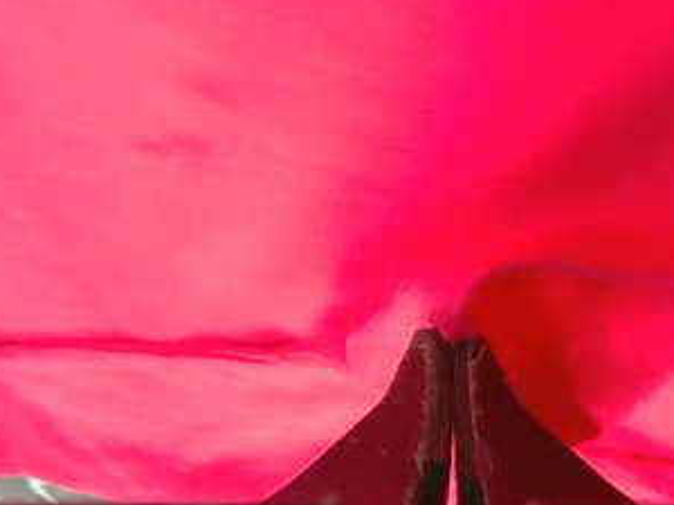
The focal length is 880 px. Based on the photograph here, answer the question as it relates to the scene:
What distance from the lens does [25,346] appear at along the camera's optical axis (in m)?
0.405

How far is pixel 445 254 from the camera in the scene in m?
0.181

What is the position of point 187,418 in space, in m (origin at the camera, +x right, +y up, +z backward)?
(-0.055, -0.062, -0.342)

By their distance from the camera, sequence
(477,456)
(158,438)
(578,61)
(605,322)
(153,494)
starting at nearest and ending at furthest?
(477,456) < (578,61) < (605,322) < (158,438) < (153,494)

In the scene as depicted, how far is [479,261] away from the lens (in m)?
0.173

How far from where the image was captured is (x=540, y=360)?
17.4 cm

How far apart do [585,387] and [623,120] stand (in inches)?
2.41

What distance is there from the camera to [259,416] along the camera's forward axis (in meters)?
0.299

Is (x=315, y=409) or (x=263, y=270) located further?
(x=315, y=409)

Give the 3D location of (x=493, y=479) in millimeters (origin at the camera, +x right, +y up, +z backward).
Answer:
(15, -22, -83)

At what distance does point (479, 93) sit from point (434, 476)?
8.4 centimetres

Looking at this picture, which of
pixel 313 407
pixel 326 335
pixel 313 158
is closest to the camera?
pixel 313 158

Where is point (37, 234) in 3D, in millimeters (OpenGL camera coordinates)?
(-103, 6, -322)

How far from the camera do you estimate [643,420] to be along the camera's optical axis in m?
0.170

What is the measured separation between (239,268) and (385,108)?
3.52 inches

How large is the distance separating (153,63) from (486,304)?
9.8 centimetres

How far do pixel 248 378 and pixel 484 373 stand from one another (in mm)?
173

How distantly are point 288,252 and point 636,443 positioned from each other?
0.097 metres

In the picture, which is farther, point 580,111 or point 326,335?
point 326,335

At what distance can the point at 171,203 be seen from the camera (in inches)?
9.77

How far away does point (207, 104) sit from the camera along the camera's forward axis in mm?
209

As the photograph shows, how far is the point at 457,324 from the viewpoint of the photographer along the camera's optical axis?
0.598 feet

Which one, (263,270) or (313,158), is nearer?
(313,158)
